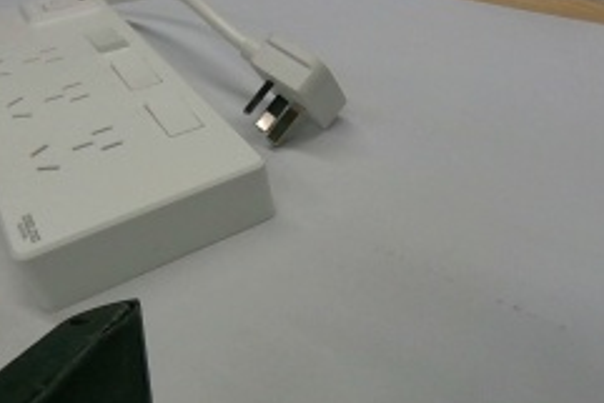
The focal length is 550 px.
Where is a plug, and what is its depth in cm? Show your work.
Location: (302, 81)
Edges: (251, 57), (320, 126)
Size in pixels = √((320 − 251)² + (126 − 57)²) = 98 px
Actual size ≈ 4.0 cm
Distance = focal length × actual size / size in pixels = 550 × 4.0 / 98 = 22.4 cm
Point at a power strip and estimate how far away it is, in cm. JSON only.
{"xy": [126, 176], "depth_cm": 18.6}
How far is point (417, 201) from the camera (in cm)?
21.1
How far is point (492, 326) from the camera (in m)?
0.167
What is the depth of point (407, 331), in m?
0.167
